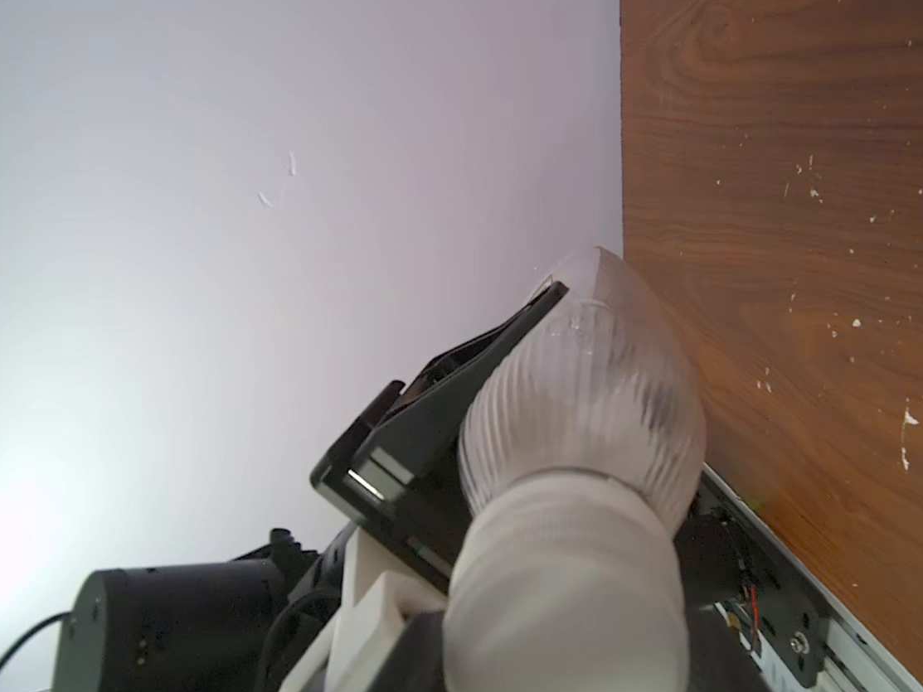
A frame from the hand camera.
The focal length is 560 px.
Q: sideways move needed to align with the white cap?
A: That's 0.3 cm to the right.
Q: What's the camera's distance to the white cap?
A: Its depth is about 8.4 cm.
